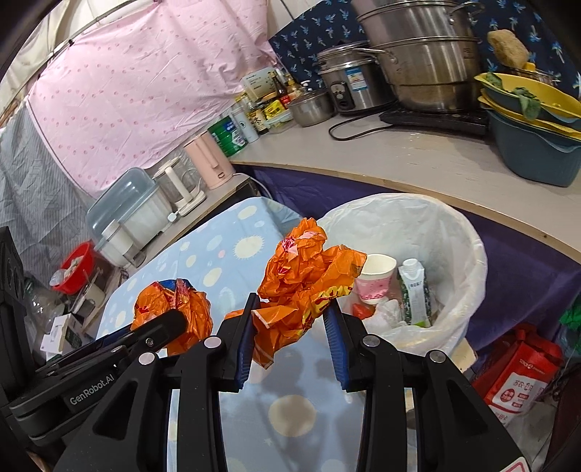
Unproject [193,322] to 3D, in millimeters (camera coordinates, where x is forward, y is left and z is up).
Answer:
(145, 72, -57)

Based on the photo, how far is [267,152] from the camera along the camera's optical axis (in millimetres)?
751

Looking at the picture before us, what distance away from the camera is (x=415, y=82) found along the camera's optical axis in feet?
1.052

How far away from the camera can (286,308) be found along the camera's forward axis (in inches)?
3.69

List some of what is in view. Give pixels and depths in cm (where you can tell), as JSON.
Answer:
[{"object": "red bag", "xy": [519, 378]}, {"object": "white liner", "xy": [454, 232], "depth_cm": 25.3}, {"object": "milk carton", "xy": [412, 287], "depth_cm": 34.4}, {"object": "paper cup", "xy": [376, 276], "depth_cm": 37.3}]

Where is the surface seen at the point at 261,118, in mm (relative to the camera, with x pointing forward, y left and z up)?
(991, 152, 622)

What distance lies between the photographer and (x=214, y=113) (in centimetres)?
97.8

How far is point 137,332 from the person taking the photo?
0.327 feet

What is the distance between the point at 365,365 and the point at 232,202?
0.834m

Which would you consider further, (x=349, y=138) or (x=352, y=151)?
(x=349, y=138)

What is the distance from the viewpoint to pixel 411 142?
0.392m

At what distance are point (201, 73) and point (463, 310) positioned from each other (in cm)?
129.0

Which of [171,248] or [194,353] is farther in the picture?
[171,248]

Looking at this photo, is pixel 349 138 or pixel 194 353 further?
pixel 349 138

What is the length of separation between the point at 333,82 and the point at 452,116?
423mm

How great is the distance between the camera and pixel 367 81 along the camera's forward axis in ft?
1.752

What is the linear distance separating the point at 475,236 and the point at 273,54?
1.360 meters

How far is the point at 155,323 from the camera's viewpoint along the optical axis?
11.4 cm
